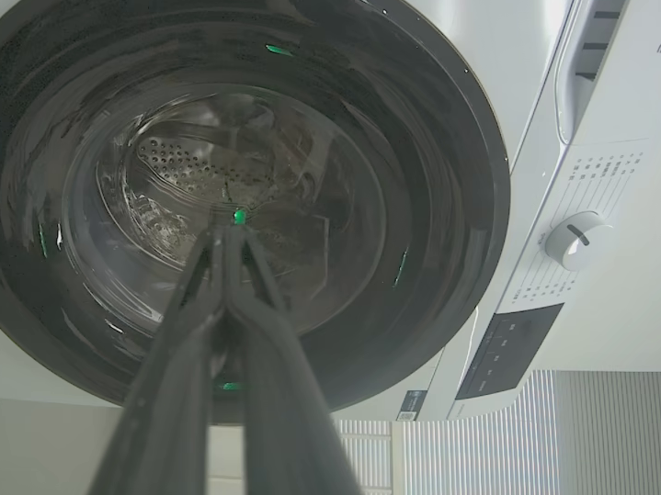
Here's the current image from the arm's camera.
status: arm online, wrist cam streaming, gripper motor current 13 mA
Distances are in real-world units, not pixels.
**Question:** How far is it from the point at (160, 75) over to the point at (250, 140)? No need to be exact.
**Answer:** 0.11 metres

**Question:** What is the Euclidean distance between the point at (22, 96) and the control knob at (576, 238)? No need to be exact.
**Answer:** 0.51 metres

**Question:** Tell me: the control knob at (576, 238) or the point at (160, 75), which is nearer the camera?
**Answer:** the point at (160, 75)

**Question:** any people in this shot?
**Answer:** No, none visible.

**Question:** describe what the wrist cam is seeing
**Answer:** A gripper in front of the round door of a white front-loading washing machine, with a dial and a dark panel on the right.

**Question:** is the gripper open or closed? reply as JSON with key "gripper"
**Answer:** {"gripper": "closed"}

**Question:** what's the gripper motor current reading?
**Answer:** 13 mA

**Question:** Out of the point at (509, 342) and the point at (22, 96), which is closer in?
**Answer:** the point at (22, 96)

